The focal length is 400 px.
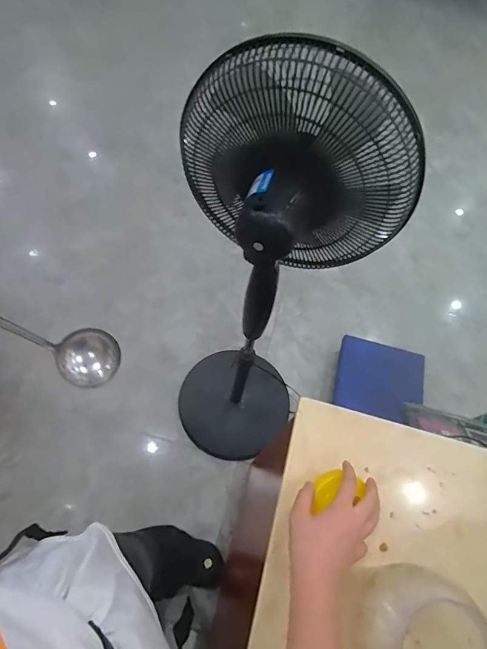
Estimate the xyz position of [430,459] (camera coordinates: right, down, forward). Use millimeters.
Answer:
(265, 190, 565)

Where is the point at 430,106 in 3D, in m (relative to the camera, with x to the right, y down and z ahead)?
(0.993, -1.153, 2.118)

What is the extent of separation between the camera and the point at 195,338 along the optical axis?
143.2 cm

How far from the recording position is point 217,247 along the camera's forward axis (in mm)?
1614

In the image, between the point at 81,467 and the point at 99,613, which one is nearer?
the point at 99,613

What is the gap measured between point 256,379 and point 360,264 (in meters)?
0.67

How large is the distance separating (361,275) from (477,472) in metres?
1.16

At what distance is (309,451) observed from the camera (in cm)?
55.8

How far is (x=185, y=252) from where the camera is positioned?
1614mm

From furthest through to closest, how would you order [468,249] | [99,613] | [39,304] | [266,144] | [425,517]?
[468,249], [39,304], [266,144], [425,517], [99,613]

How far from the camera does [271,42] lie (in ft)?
1.67

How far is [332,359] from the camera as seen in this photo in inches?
57.31

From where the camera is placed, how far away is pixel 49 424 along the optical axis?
129.0 cm

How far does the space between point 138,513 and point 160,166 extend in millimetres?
1355

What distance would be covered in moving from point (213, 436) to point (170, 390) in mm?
213

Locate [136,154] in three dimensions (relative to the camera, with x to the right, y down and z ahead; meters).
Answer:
(-0.461, -0.736, 1.726)

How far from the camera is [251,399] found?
1322 millimetres

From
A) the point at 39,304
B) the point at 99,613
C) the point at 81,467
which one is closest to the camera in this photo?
the point at 99,613

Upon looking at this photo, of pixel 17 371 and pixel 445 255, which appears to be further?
pixel 445 255

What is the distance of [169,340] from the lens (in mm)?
1435

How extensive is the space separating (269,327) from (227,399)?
0.32 meters

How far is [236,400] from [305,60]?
1.02 m

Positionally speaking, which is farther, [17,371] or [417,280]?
[417,280]
